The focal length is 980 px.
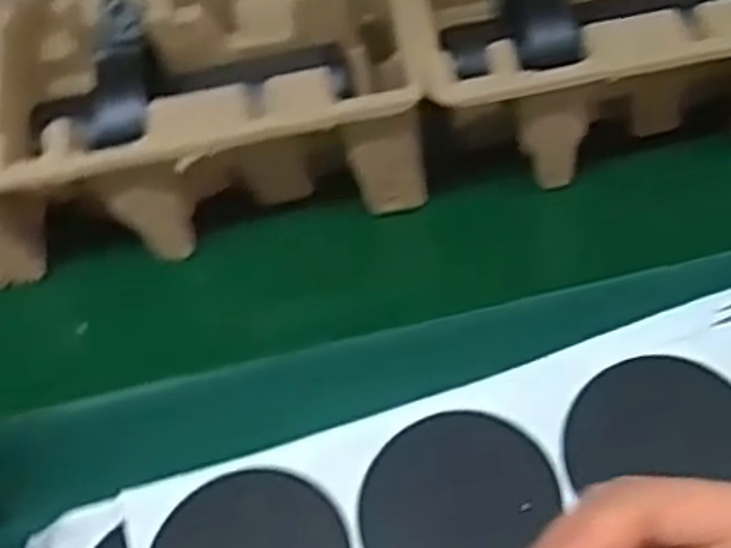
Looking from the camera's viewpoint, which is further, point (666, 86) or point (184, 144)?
point (666, 86)

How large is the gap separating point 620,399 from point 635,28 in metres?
0.191

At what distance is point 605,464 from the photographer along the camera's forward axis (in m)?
0.459

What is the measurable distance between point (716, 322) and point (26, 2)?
413mm

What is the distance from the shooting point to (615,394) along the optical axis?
1.552 ft

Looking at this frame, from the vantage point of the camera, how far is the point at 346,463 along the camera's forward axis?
0.481 m

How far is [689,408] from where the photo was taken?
463 millimetres

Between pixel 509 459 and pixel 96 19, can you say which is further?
pixel 96 19

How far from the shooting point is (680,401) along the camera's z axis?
1.526 feet

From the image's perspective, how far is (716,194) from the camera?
1.948 feet

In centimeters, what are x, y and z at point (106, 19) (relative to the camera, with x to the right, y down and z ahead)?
(-14.3, -14.3, 57.0)

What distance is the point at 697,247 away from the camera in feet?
1.981

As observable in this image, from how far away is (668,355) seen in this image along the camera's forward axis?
47.9 centimetres

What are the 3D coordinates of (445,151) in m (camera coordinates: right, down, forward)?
(0.051, -0.077, 0.609)

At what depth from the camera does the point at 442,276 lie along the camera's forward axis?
64.3cm

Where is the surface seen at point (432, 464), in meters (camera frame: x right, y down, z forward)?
(0.033, 0.092, 0.475)

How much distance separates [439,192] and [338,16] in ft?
0.427

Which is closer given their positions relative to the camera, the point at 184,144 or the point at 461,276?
the point at 184,144

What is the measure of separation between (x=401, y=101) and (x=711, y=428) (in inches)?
8.74

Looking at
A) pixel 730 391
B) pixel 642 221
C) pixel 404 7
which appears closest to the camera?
pixel 730 391

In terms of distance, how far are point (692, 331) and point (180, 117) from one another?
0.282m

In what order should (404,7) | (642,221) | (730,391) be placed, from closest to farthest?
(730,391) → (404,7) → (642,221)

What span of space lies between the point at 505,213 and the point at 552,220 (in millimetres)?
30
